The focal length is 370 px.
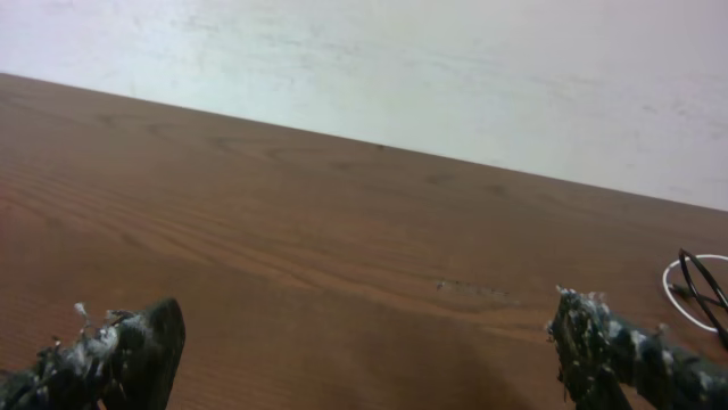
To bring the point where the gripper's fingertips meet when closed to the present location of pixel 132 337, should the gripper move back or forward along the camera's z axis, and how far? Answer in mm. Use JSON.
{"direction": "back", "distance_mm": 20}

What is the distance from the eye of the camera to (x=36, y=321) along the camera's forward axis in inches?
10.64

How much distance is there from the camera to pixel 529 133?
0.554 meters

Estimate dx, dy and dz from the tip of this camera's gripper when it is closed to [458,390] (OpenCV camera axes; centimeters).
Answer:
(7.1, 10.0, 17.1)

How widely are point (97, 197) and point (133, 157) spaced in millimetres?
99

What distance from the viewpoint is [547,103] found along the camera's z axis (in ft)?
1.732

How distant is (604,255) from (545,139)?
0.202 metres

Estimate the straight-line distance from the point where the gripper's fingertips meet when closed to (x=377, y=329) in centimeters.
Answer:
21.8

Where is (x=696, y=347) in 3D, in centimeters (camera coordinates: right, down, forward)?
(29.7, 12.7, 32.3)

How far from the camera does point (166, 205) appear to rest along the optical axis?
409mm

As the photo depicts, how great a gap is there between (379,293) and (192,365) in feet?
0.523

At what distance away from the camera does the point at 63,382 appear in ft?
0.195

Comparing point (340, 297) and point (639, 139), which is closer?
point (340, 297)

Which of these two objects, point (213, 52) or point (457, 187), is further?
point (213, 52)

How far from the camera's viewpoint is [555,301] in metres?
0.353

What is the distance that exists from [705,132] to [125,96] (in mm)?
931

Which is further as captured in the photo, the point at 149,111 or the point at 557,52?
the point at 149,111

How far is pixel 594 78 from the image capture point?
501 mm

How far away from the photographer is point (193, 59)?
0.614 metres

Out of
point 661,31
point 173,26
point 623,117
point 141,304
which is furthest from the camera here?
point 173,26

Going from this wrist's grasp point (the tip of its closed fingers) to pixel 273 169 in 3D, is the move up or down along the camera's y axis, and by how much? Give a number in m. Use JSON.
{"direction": "up", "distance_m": 0.082}

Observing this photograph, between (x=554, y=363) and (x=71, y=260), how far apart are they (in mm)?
420

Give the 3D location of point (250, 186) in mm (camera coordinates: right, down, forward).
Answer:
(-138, -22, 464)

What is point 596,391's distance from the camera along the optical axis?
0.267 feet

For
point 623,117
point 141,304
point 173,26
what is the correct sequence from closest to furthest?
point 141,304 → point 623,117 → point 173,26

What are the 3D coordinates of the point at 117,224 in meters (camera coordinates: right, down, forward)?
(-0.246, 0.022, 0.371)

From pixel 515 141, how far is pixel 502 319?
1.081 ft
